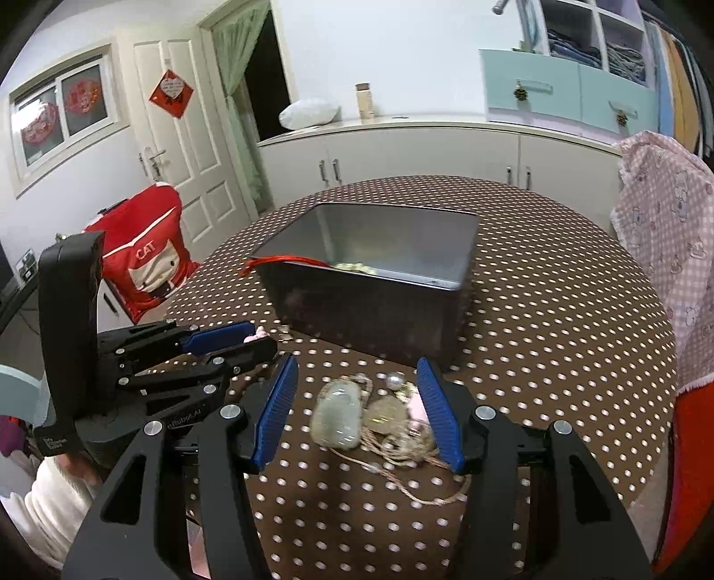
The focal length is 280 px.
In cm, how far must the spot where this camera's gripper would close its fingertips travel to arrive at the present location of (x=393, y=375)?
3.8

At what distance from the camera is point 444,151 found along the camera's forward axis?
0.838 meters

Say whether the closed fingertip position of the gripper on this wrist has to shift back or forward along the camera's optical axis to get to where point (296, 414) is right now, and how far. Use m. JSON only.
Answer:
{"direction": "forward", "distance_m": 0.027}

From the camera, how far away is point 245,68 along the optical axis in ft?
5.122

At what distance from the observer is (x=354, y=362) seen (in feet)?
0.598

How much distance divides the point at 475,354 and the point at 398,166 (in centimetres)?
93.8

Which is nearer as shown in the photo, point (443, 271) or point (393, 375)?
point (393, 375)

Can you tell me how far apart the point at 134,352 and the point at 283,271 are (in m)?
0.121

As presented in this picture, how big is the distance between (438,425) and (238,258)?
31.8 cm

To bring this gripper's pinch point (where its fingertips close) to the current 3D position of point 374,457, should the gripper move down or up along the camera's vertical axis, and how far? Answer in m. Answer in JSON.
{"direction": "down", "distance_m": 0.052}

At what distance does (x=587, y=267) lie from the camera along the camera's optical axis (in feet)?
0.682

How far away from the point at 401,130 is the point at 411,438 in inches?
38.80

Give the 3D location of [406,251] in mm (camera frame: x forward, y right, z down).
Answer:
(229, 42, -34)

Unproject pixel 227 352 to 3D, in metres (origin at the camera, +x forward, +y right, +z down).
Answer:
(0.157, -0.080, 0.038)

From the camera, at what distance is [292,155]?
111.1 centimetres

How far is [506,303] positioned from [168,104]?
209.9 centimetres

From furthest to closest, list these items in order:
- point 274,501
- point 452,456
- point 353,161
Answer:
point 353,161 > point 274,501 > point 452,456

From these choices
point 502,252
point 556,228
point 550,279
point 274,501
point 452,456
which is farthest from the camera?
point 556,228

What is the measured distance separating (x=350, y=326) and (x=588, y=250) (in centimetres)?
27.9

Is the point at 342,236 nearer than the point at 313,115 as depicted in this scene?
Yes

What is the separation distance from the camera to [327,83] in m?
1.226

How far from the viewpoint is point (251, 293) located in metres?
0.263

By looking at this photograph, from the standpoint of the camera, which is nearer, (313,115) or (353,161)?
(353,161)

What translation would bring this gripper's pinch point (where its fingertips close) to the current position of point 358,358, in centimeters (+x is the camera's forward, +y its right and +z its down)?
(5.5, 0.0, 0.8)

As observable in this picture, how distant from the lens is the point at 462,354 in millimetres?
170

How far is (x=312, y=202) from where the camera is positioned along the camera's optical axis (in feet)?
1.432

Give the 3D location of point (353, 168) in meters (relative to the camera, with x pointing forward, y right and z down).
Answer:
(1.038, -0.011, -0.496)
